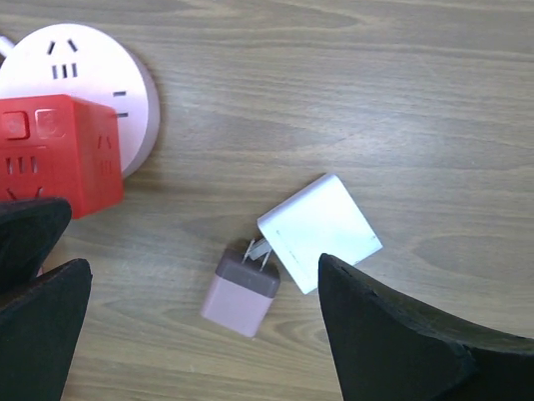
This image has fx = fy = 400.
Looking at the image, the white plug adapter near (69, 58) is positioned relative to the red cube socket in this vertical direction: up.
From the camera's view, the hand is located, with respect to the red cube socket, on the right.
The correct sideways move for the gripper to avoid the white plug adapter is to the right.
